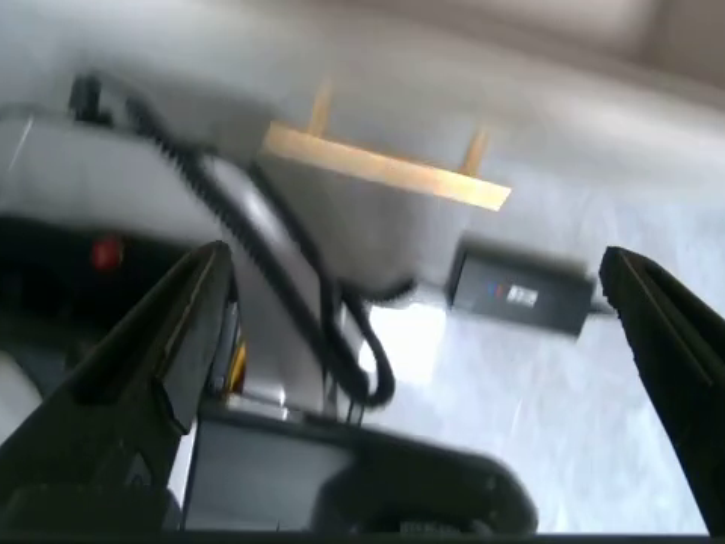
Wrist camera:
Query: Which of the spot at pixel x=204, y=94 and the spot at pixel x=322, y=473 is at the greater distance from the camera?
Result: The spot at pixel x=204, y=94
Query: Estimate how far from the lens the spot at pixel x=582, y=339 is.
Result: 82 cm
Query: i need the depth for the spot at pixel x=585, y=241
Result: 79 cm
